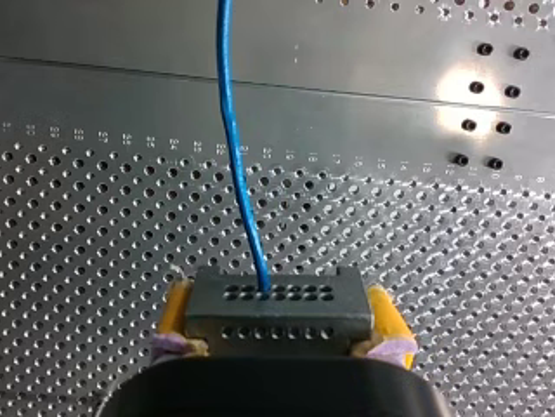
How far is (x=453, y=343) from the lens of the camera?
50.7 centimetres

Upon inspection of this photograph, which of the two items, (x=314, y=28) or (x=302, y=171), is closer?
(x=314, y=28)

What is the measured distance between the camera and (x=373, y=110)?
441mm

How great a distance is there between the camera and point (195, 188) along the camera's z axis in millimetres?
458

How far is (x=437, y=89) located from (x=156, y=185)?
0.251 meters

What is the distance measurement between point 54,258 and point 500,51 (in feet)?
1.385

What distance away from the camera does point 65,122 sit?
17.32 inches

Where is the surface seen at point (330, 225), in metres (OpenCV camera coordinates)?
(0.048, 0.015, 0.470)

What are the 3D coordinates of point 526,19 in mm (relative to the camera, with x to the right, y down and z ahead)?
(198, -150, 423)

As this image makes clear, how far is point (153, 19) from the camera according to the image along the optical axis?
1.373 ft

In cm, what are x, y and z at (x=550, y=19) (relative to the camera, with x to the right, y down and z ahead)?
(21.7, -15.0, 42.4)

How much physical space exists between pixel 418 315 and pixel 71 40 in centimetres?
38.8

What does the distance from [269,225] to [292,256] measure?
0.125ft

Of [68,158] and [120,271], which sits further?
[120,271]

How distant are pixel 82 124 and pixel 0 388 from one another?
280mm

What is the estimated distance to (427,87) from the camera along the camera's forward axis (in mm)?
437

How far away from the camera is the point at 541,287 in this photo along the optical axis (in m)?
0.491

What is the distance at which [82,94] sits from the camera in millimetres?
434

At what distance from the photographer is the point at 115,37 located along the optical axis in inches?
16.60

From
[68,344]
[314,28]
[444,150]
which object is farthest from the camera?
[68,344]

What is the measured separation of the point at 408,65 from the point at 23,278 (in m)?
0.389

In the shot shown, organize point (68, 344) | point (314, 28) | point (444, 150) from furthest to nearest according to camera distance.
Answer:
1. point (68, 344)
2. point (444, 150)
3. point (314, 28)
